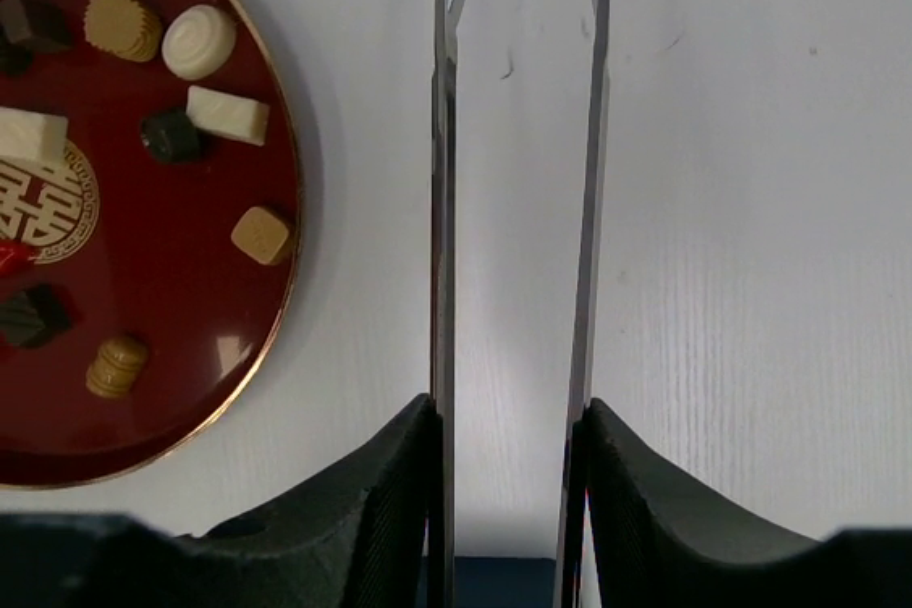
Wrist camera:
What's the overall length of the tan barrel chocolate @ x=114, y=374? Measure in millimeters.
34
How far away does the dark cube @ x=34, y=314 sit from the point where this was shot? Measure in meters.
0.318
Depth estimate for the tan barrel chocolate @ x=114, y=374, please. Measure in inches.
12.7
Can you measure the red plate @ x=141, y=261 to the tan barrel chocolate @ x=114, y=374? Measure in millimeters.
60
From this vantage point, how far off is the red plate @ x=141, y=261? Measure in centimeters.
32.9
